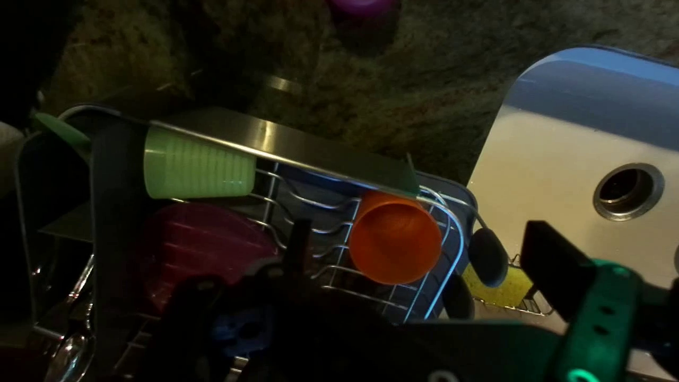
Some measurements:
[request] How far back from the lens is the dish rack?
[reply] roughly 429 millimetres
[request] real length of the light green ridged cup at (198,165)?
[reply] roughly 89 millimetres
